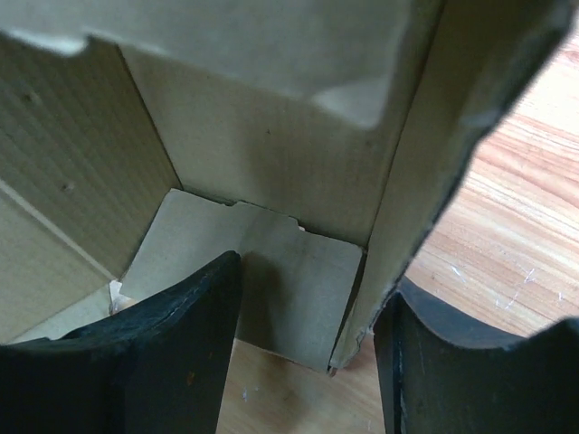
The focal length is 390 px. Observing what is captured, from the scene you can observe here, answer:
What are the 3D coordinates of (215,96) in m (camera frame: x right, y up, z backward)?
(-0.020, 0.033, -0.107)

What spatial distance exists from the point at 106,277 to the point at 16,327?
3.2 cm

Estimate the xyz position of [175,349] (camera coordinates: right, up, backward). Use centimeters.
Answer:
(-2.4, -2.8, -8.4)

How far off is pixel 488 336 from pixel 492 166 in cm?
13.0

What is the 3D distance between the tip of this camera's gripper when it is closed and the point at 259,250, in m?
0.019

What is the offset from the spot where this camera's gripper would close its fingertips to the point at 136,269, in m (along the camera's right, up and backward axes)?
(-0.068, -0.004, -0.014)

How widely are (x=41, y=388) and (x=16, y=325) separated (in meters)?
0.109

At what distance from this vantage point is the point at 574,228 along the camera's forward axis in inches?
6.31

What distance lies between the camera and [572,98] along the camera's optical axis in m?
0.188

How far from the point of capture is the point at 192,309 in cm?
9.5

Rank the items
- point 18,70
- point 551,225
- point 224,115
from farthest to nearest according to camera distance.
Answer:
point 551,225, point 224,115, point 18,70

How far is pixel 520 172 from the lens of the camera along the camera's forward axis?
0.570 feet

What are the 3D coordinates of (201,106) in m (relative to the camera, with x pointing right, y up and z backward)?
(-0.025, 0.032, -0.114)

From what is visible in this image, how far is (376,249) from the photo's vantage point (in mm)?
115

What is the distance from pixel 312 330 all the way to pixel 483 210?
93 millimetres

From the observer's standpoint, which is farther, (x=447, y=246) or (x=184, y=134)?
(x=447, y=246)

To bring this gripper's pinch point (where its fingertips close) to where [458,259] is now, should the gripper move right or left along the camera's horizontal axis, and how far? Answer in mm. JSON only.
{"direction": "right", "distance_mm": 66}

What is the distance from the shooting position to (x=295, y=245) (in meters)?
0.151

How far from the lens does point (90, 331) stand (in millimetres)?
80

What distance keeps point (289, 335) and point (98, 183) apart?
85 millimetres

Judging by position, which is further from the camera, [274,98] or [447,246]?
[447,246]

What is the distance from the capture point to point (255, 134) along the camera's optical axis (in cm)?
11.5

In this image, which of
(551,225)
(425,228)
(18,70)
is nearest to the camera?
(425,228)

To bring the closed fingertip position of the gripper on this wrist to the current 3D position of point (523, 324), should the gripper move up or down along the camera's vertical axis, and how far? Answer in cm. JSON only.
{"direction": "down", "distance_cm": 2.6}

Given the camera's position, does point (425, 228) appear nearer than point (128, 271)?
Yes

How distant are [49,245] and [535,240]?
18.3 centimetres

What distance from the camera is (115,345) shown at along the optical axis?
0.214 ft
